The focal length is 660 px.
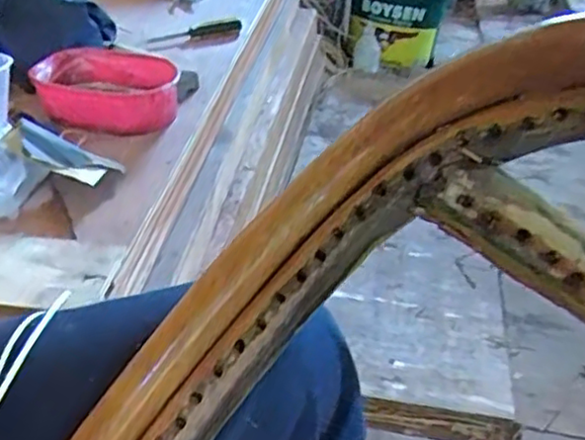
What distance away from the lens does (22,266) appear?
60.8 cm

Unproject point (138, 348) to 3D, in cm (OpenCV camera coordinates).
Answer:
(-7.3, 6.1, 31.1)

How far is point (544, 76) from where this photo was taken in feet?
0.888

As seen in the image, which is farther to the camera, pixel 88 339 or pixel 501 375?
pixel 501 375

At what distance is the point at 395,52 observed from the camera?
189.1cm

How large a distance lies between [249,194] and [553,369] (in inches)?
19.93

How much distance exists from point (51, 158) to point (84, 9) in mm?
315

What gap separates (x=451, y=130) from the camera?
11.31 inches

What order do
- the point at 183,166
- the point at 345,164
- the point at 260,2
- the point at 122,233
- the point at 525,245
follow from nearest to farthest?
the point at 525,245 < the point at 345,164 < the point at 122,233 < the point at 183,166 < the point at 260,2

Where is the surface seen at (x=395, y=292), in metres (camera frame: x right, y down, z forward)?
(0.167, 0.117, 1.060)

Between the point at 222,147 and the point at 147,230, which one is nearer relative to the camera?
the point at 147,230

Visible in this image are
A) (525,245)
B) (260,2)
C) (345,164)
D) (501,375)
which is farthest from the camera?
(260,2)

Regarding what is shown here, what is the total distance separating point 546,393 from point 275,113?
2.051ft

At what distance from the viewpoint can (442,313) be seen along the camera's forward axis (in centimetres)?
101.0

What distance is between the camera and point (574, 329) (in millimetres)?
998

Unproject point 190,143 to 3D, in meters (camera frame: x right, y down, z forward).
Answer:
(-0.124, -0.092, 0.797)

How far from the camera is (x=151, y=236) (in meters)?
0.698

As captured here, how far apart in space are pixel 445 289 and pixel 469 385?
0.666 ft

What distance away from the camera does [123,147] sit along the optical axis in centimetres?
80.5

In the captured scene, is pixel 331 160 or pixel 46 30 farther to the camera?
pixel 46 30

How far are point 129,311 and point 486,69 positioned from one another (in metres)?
0.206

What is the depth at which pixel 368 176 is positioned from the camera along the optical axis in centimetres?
29.4

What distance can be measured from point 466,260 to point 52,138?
709mm
